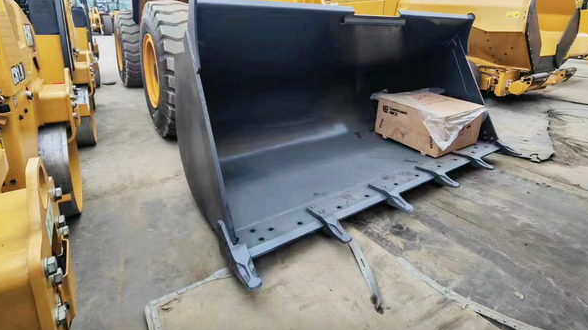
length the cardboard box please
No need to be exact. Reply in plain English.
Roughly 0.8 metres at its longest.

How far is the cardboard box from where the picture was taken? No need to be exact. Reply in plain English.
Maybe 2.8 metres.

